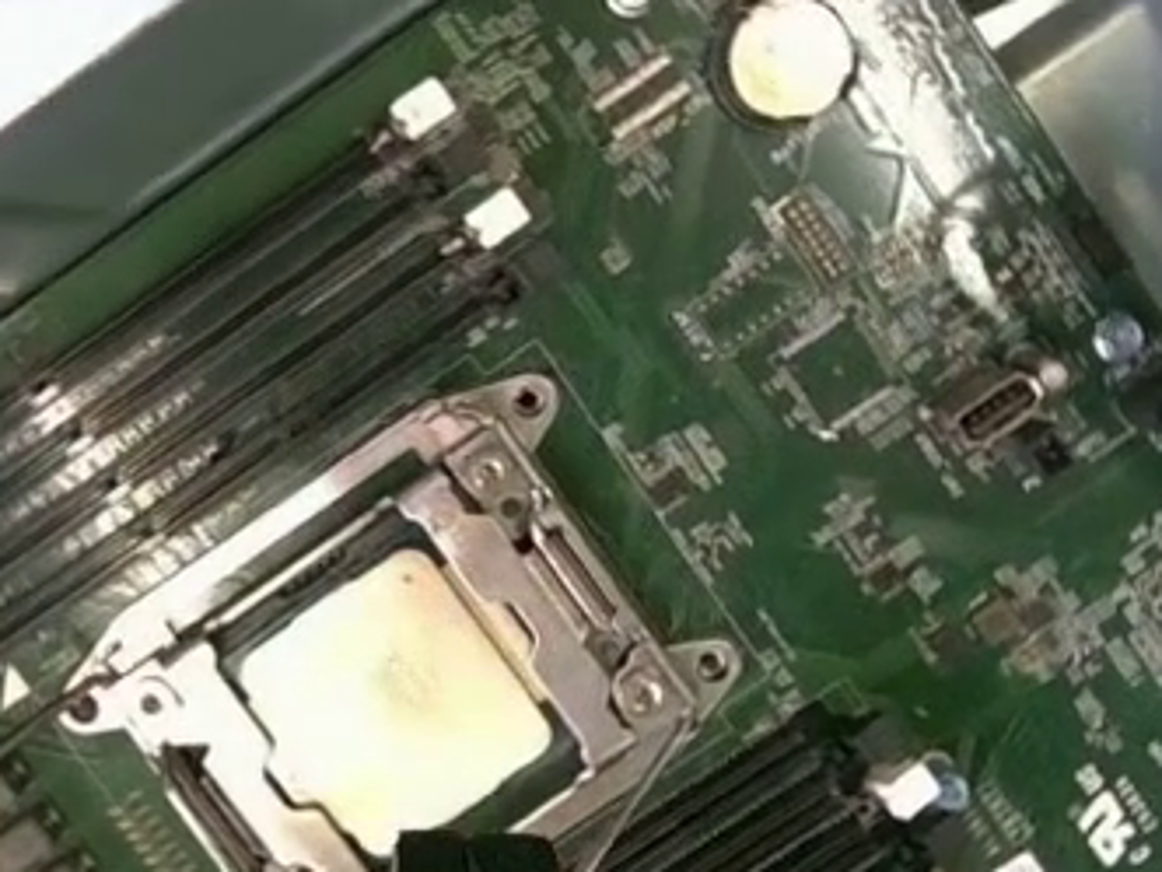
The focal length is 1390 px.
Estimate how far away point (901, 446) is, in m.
0.24
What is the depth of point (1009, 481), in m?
0.24
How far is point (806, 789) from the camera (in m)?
0.24
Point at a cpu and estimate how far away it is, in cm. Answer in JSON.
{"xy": [390, 698], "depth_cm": 23.8}
